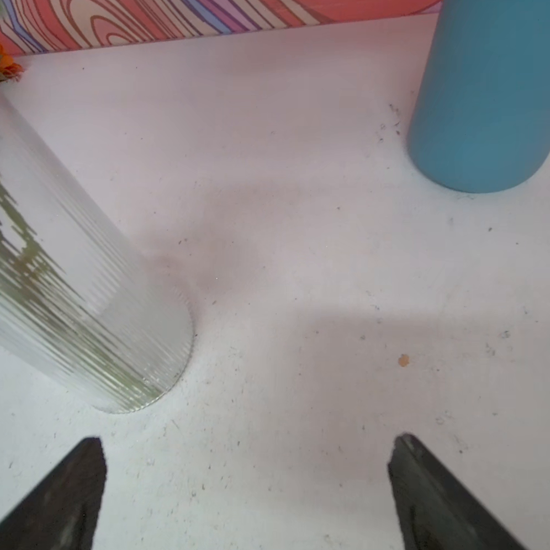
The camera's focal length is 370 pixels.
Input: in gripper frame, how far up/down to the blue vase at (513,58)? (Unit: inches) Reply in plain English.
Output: The up/down move of the end effector in its own frame that lines it up with the blue vase at (513,58) is 3.2 inches up.
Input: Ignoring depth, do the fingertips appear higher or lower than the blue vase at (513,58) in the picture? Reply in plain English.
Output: The fingertips are lower in the picture.
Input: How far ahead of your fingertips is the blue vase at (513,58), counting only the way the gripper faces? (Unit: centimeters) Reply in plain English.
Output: The fingertips would come level with the blue vase at (513,58) after a forward move of 16.2 centimeters.
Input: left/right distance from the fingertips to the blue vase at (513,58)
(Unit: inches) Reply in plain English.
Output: Measured left/right from the fingertips, the blue vase at (513,58) sits 5.9 inches to the right.
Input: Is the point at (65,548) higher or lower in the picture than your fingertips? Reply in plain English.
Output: In the picture, the point at (65,548) appears lower than the fingertips.
